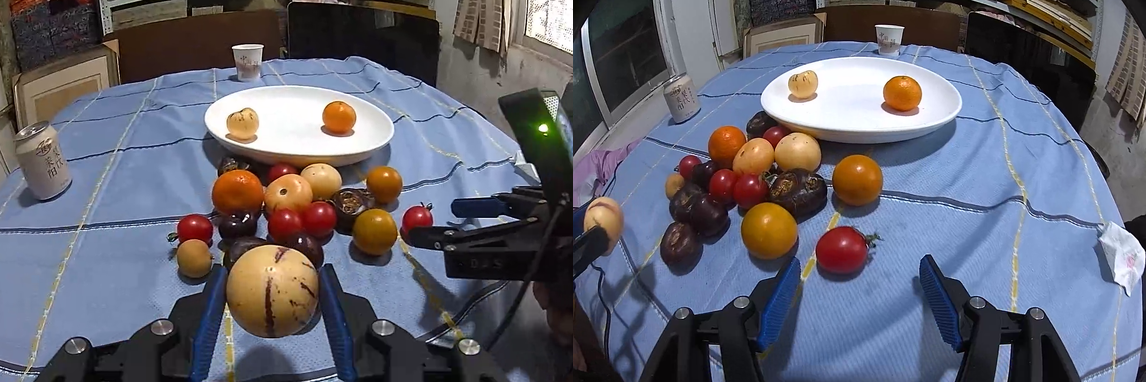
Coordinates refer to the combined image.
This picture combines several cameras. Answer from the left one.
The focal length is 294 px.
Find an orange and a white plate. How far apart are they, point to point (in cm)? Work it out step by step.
Orange: pixel (338, 117), depth ≈ 37.8 cm
White plate: pixel (299, 153), depth ≈ 28.5 cm
Offset in the image plane ≈ 9.1 cm
Depth offset = 37.8 - 28.5 = 9.3 cm
Straight-line distance = √(offset in the image plane² + depth offset²) = √(9.1² + 9.3²) = 13.0 cm
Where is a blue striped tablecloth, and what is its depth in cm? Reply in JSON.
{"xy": [108, 182], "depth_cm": 32.5}
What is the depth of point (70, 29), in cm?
108.3
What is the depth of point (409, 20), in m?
1.340
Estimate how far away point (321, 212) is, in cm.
24.1
